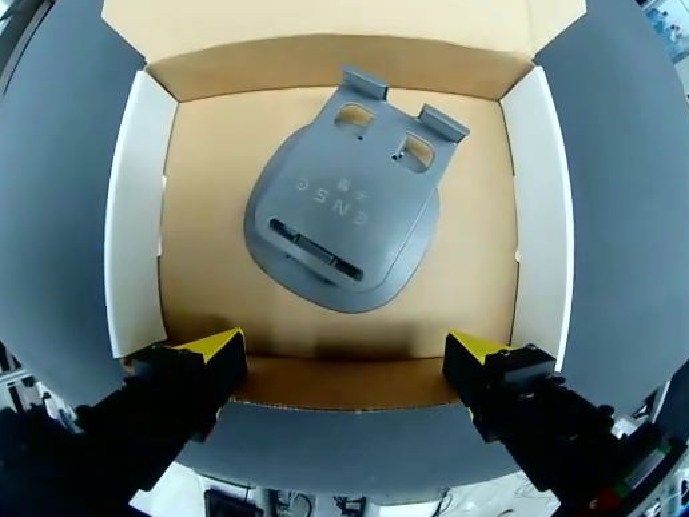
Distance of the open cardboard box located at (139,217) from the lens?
The camera is 11.1 cm from the open cardboard box located at (139,217).

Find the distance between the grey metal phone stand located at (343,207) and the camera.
Looks like 9.9 cm.

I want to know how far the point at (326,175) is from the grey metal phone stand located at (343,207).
About 1.4 cm, straight-line.

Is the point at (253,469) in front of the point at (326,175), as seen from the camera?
No

